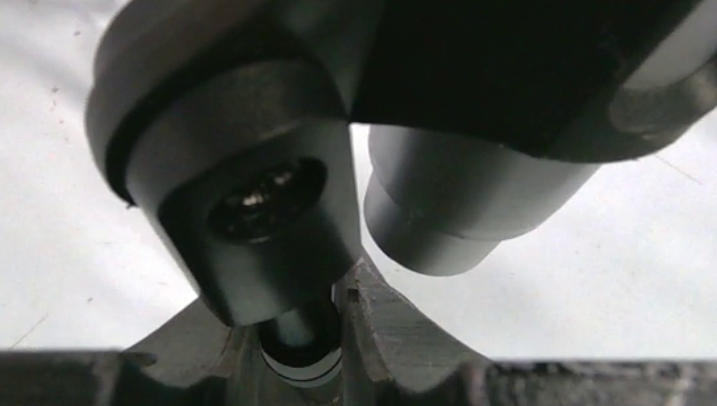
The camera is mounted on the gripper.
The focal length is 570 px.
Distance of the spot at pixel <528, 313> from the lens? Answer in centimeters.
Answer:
~28.4 cm
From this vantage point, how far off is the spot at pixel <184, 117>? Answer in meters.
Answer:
~0.055 m
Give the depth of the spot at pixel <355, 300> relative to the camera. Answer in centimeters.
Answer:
~10.4 cm
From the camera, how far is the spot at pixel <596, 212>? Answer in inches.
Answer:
~12.0 in
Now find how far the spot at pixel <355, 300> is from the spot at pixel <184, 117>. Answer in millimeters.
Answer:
~58 mm
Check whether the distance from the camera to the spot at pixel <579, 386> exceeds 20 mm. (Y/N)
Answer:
Y
